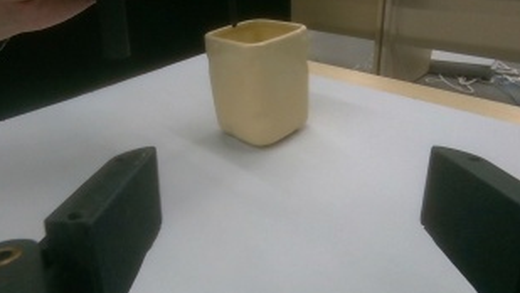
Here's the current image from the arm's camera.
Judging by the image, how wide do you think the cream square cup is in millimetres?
98 millimetres

